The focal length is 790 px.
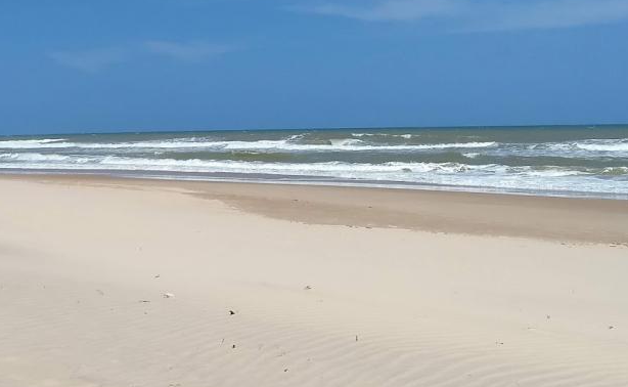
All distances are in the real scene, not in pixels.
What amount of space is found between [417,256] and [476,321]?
332 centimetres

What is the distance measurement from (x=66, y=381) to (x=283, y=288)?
10.9 ft

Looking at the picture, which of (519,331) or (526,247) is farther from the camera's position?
(526,247)

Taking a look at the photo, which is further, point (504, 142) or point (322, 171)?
point (504, 142)

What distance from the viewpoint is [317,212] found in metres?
15.0

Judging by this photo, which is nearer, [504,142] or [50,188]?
[50,188]

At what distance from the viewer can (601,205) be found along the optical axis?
17.3 metres

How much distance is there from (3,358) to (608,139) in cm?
4659

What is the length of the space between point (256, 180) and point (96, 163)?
11.9 metres

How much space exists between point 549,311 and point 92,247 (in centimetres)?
534

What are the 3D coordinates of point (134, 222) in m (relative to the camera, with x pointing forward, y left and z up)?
(12.39, 2.87, -0.47)

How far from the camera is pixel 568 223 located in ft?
46.7

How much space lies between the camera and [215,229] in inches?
465

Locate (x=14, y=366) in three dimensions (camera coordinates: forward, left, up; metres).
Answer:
(4.66, 1.82, -1.06)

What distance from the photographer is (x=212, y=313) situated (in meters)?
6.26

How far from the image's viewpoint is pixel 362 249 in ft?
34.2

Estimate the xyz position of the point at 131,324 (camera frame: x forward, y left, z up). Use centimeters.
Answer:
(577, 136, -97)

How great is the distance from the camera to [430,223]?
45.2 ft

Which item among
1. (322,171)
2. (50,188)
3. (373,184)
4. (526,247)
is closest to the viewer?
(526,247)

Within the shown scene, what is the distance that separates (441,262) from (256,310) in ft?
12.2

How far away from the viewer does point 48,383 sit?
446cm

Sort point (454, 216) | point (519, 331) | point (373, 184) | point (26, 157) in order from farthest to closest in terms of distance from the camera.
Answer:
1. point (26, 157)
2. point (373, 184)
3. point (454, 216)
4. point (519, 331)

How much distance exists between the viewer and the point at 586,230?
13.3m
